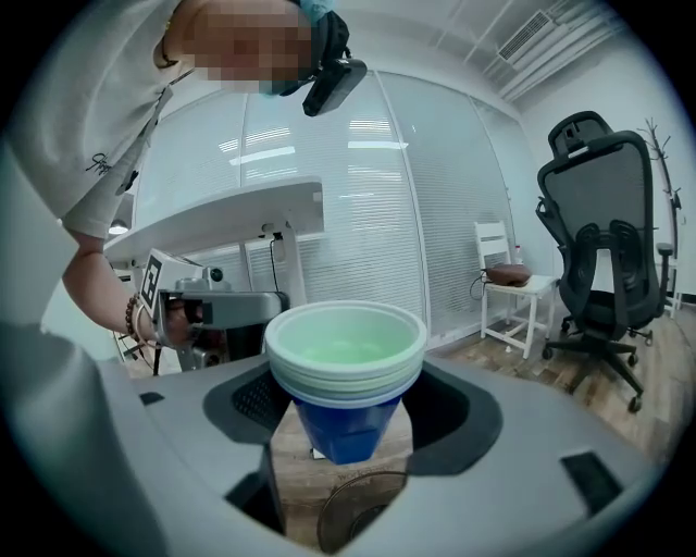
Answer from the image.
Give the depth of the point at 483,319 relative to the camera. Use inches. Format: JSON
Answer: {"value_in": 40.8}
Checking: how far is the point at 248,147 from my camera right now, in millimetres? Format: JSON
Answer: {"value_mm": 815}
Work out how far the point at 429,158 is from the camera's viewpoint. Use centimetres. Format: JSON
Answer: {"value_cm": 99.2}
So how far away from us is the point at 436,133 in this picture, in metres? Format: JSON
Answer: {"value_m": 0.997}
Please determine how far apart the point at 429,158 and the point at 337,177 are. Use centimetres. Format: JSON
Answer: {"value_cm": 69.8}
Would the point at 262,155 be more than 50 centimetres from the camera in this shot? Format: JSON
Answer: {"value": true}
